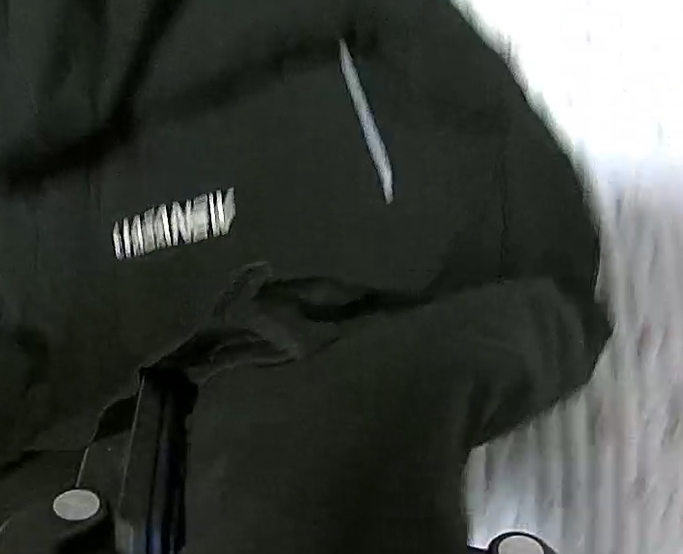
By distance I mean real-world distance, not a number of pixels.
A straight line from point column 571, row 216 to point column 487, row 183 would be 1.4 inches long.
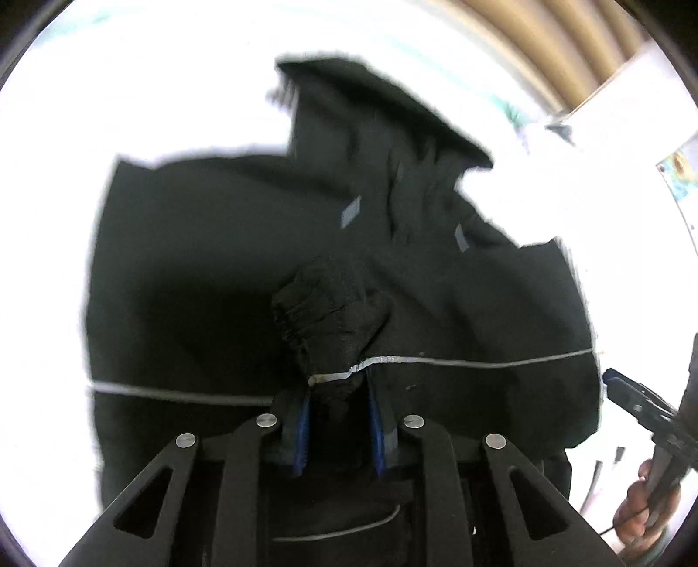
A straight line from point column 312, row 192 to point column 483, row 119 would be 22.2 inches long.
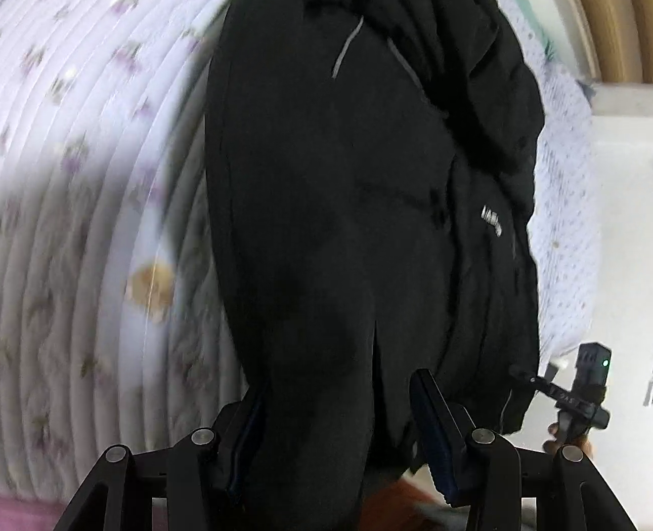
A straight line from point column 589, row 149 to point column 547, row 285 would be 21.3 inches long.
